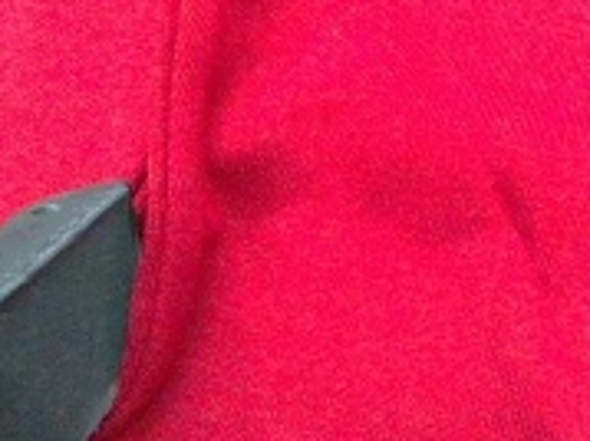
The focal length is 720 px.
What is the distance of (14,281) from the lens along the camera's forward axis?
0.230 feet

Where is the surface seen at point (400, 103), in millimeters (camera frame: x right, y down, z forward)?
(15, -16, 97)

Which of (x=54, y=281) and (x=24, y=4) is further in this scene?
(x=24, y=4)

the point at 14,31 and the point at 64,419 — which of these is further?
the point at 14,31

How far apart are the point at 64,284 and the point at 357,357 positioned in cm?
3.4

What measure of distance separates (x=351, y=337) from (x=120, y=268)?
0.029m

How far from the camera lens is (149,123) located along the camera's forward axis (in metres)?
0.102

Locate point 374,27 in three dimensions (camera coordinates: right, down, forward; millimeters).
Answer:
(11, -28, 101)

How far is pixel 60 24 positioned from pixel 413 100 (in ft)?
0.175

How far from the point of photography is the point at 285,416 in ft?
0.292

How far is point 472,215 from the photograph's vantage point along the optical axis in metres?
0.092

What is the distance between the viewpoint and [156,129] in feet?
0.329

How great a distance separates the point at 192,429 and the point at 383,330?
0.084 feet

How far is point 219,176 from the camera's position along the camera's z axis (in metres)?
0.099

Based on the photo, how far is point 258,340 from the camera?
0.093m

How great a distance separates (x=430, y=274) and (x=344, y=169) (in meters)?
0.018

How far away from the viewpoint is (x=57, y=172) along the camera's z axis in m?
0.104

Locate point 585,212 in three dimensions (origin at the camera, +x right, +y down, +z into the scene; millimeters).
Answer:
(38, -1, 88)

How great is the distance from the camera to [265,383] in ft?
0.299

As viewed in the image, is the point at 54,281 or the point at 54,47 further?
the point at 54,47

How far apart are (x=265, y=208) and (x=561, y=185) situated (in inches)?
1.54
